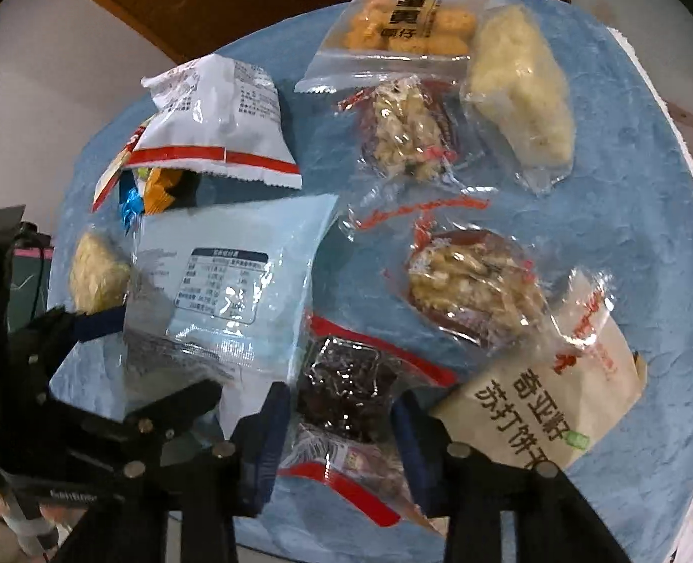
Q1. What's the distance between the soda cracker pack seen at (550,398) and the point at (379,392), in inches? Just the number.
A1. 2.8

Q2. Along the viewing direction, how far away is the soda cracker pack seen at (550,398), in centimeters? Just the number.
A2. 9.5

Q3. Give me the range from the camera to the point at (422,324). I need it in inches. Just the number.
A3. 5.1

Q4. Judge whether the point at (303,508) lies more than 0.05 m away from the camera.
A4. yes

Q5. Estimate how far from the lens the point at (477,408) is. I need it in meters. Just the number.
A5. 0.106

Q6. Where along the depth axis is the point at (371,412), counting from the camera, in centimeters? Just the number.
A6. 11.0

